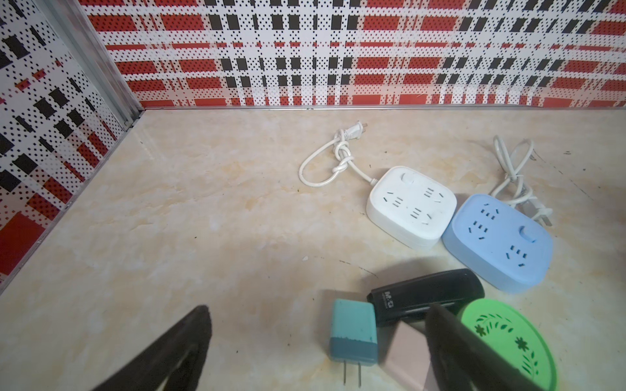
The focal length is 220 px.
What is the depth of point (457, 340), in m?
0.07
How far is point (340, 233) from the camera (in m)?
0.29
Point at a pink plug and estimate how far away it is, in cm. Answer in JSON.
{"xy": [406, 355], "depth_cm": 18.8}
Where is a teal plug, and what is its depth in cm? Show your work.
Location: (352, 331)
Edge pixels: (330, 342), (377, 344)
Span in pixels = sqrt((377 - 330)^2 + (344 - 342)^2) = 47 px
Physical span: about 4.1 cm
Depth = focal length * physical span / span in pixels = 220 * 4.1 / 47 = 19.2 cm
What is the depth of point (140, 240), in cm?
27.4
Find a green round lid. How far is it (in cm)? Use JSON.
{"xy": [508, 338], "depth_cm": 17.7}
